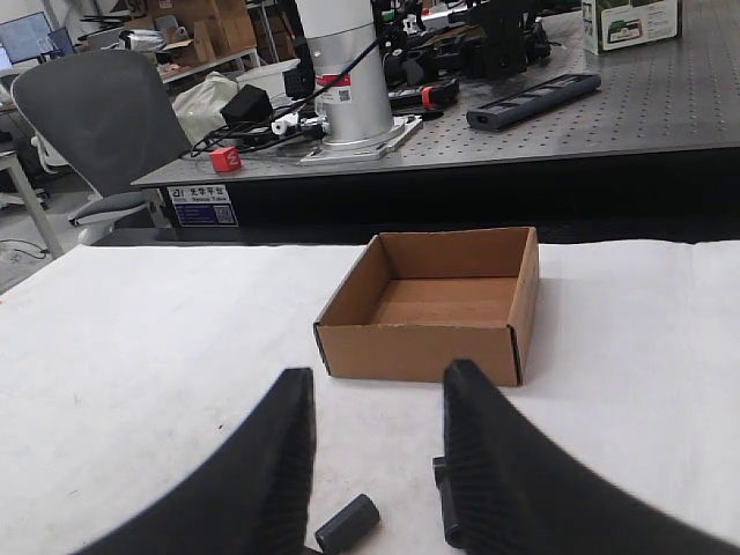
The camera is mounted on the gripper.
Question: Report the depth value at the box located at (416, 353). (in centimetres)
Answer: 38.7 centimetres

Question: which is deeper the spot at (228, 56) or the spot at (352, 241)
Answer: the spot at (228, 56)

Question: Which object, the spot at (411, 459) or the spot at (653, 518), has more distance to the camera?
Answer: the spot at (411, 459)

